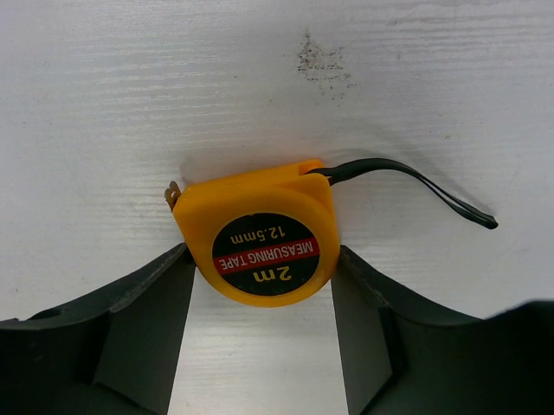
Measured from the camera, the spot at pixel 97,26 is 10 cm away.
The photo places the spot at pixel 475,178 at a depth of 13 cm.
A string stretched from the spot at pixel 279,304 to the spot at pixel 29,146 would measure 11 cm.
The estimated depth of the spot at pixel 279,304 from the camera is 14 cm.
The spot at pixel 29,146 lies at roughly 12 cm from the camera.
Between the spot at pixel 97,26 and the spot at pixel 456,74, the distance is 12 cm.
The spot at pixel 540,45 lies at roughly 11 cm from the camera.
The actual distance between the spot at pixel 14,76 and the spot at pixel 540,45 is close to 17 cm.
